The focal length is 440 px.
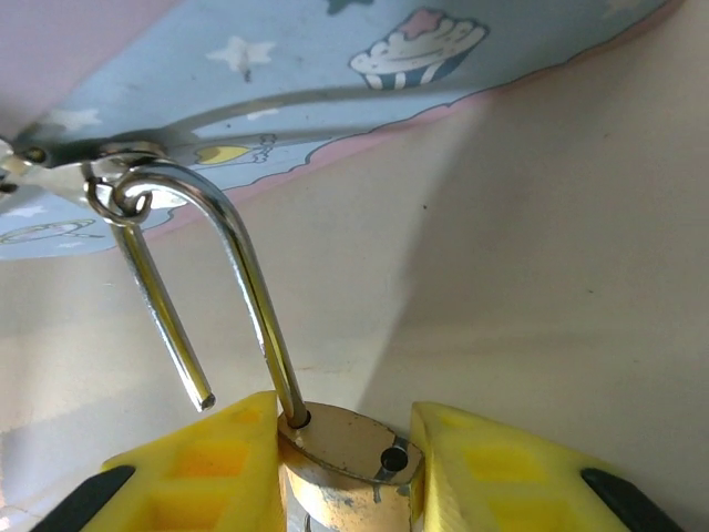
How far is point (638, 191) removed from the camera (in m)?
0.067

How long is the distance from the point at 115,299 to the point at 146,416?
0.042 metres

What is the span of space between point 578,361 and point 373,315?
0.133 feet

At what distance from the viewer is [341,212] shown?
0.097 meters

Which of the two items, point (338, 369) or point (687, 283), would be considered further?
point (338, 369)

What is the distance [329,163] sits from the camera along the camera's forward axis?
9.8 centimetres

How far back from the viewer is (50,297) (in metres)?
0.178

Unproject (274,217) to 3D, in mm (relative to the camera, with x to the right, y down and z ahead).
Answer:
(-19, -12, 108)

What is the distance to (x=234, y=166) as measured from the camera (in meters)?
0.089

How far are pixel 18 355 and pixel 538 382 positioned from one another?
0.747ft

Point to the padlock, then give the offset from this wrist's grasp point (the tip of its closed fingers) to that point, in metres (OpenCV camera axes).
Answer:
(343,449), offset (-0.003, 0.000, -0.015)

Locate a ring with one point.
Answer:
[111,201]

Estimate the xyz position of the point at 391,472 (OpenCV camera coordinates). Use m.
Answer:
(0.007, 0.037, 0.076)

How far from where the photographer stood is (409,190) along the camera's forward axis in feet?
0.288

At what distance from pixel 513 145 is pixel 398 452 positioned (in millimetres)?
59

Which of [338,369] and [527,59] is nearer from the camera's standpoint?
[527,59]

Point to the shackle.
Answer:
(249,299)

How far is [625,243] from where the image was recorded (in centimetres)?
6.9

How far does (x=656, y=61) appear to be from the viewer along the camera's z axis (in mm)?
64
